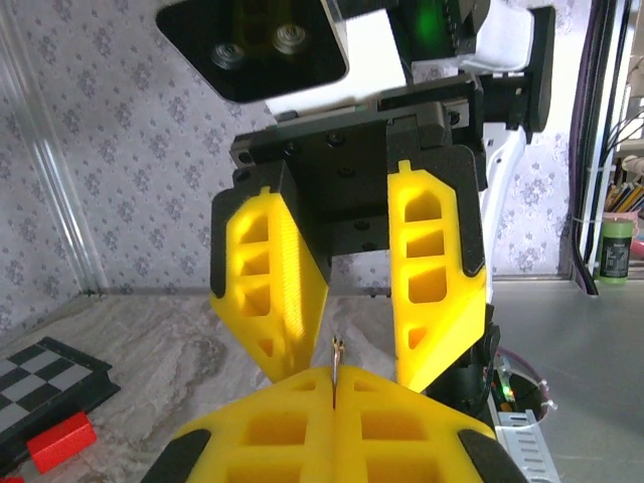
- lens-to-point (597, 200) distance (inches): 25
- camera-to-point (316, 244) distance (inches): 7
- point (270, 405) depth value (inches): 3
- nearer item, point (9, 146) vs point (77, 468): point (77, 468)
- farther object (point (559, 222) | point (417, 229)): point (559, 222)
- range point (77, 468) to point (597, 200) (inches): 32
